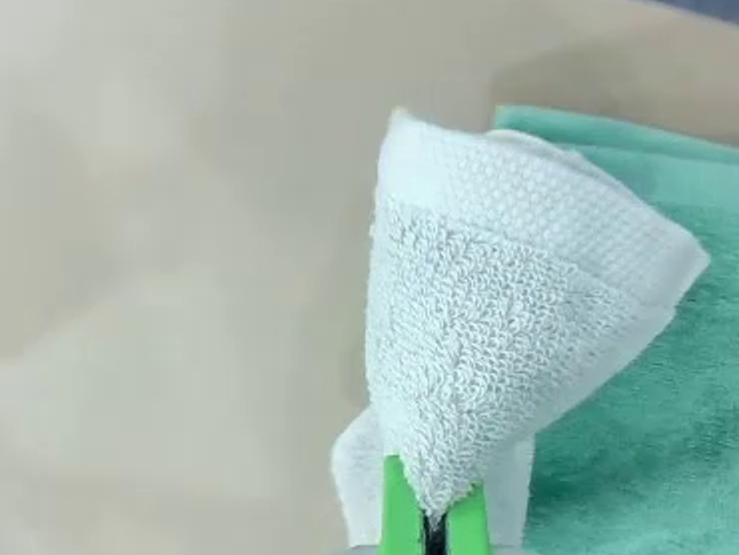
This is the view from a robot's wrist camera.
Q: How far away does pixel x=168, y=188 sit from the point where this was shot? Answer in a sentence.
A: Pixel x=168, y=188 has a depth from the camera of 40 cm.
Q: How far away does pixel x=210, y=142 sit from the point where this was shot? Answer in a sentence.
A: Pixel x=210, y=142 has a depth from the camera of 38 cm.
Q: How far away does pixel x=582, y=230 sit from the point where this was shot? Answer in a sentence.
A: Pixel x=582, y=230 has a depth from the camera of 13 cm.
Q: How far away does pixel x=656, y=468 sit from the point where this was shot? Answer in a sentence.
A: Pixel x=656, y=468 has a depth from the camera of 26 cm.
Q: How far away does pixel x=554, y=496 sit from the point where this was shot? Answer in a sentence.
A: Pixel x=554, y=496 has a depth from the camera of 28 cm.
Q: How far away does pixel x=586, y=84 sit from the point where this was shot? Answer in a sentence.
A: Pixel x=586, y=84 has a depth from the camera of 29 cm.
